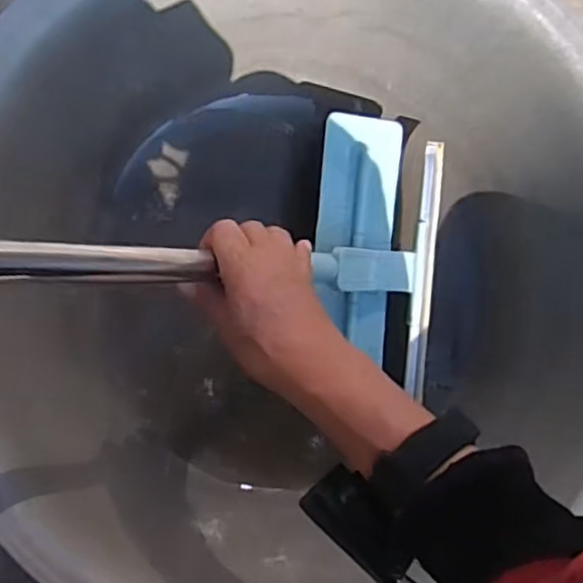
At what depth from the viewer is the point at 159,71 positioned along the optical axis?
585mm

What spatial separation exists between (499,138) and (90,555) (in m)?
0.508

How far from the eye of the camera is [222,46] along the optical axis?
607mm

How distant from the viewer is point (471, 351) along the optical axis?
681 mm

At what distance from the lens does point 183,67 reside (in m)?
0.600

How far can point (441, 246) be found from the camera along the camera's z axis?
703 mm

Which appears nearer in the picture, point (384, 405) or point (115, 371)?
point (384, 405)

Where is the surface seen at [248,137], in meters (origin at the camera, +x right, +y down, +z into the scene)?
(-0.043, -0.154, 0.666)

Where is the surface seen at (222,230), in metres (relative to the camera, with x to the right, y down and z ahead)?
(-0.045, -0.040, 0.432)

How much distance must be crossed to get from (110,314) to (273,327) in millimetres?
277

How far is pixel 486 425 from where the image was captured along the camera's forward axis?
2.169 ft

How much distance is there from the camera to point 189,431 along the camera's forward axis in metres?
0.644

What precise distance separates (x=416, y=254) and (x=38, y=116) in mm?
359

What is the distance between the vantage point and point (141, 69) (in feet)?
1.861

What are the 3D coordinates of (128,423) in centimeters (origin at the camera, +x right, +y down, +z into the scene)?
(-15.0, 12.1, 61.7)

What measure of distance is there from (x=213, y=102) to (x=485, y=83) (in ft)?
0.835

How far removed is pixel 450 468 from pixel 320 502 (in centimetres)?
8.6

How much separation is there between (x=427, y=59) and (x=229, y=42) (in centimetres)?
18.2

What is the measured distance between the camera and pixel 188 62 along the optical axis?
1.968 ft
